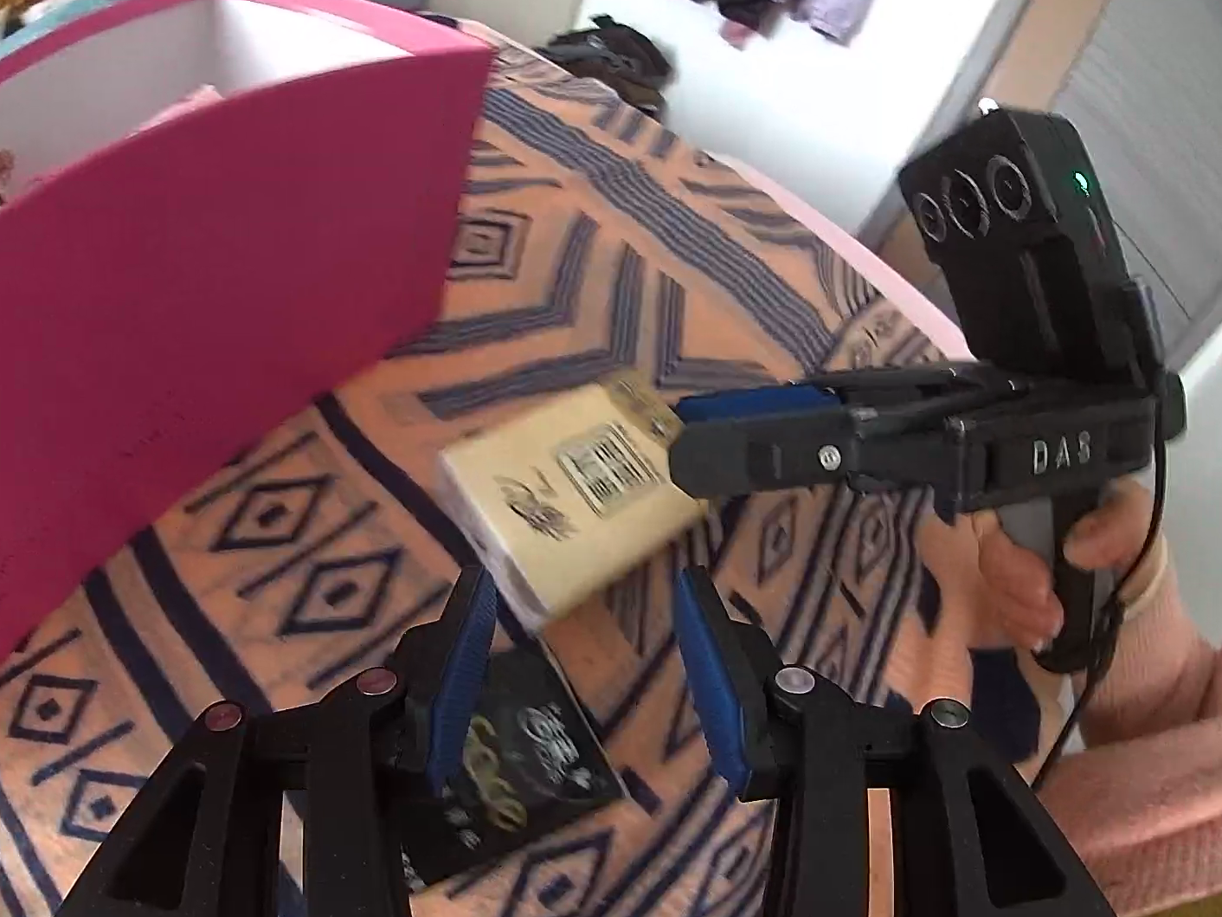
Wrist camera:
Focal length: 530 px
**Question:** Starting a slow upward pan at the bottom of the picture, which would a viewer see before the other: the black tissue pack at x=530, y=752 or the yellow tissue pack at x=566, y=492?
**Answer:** the black tissue pack

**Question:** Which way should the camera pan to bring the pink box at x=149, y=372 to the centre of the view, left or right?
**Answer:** left

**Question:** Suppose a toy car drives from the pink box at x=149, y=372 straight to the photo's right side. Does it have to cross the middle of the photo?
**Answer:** yes

